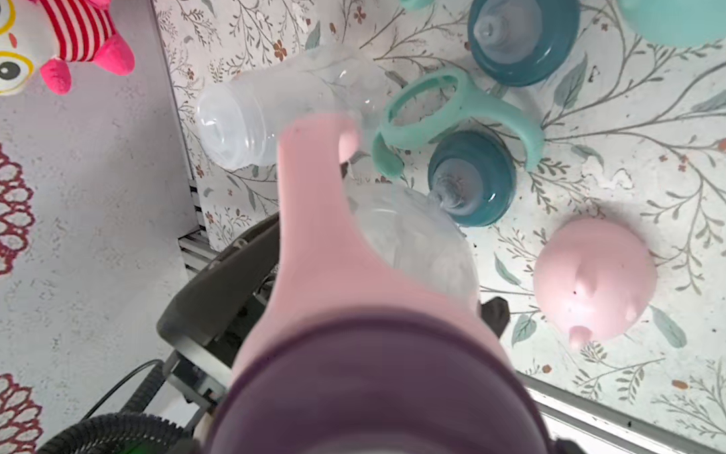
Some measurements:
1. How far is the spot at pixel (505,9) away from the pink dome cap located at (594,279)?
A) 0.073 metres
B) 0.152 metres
B) 0.152 metres
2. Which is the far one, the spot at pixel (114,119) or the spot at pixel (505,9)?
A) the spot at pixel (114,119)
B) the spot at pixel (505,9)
A) the spot at pixel (114,119)
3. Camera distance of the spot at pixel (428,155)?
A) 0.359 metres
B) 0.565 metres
A) 0.359 metres
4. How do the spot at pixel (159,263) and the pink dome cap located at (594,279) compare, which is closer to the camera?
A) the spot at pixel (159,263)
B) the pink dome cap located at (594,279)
B) the pink dome cap located at (594,279)
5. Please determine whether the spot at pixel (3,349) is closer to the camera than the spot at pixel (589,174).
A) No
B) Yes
A) No
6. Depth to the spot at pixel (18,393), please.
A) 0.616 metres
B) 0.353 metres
A) 0.616 metres
